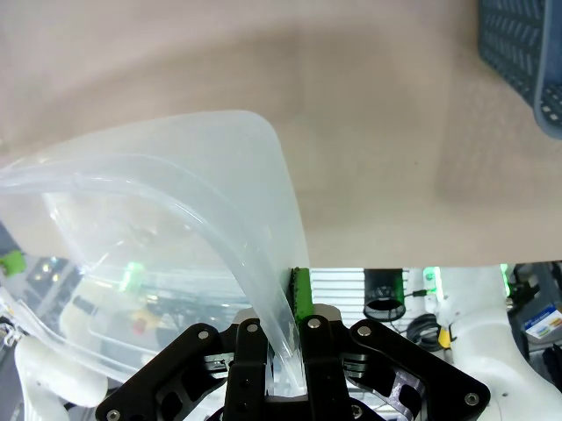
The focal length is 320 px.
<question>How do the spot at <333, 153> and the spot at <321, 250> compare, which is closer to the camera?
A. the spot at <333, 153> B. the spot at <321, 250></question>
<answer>A</answer>
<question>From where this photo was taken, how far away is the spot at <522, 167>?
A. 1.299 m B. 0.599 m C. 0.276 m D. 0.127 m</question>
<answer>C</answer>
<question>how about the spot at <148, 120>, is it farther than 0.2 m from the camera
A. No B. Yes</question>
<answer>B</answer>
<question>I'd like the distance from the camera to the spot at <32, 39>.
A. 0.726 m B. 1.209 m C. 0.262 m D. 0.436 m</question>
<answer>C</answer>
